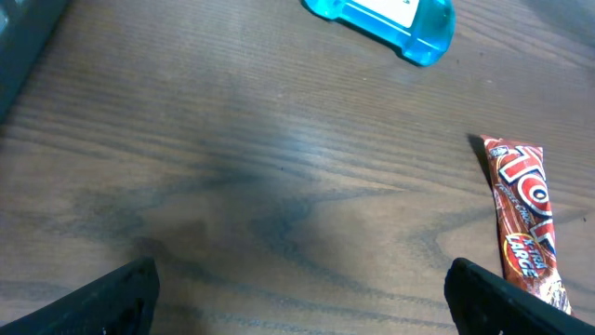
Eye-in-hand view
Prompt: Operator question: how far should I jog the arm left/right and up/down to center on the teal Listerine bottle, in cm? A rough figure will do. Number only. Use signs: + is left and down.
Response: (-9, -7)

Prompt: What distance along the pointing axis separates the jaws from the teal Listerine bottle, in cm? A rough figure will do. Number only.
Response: 21

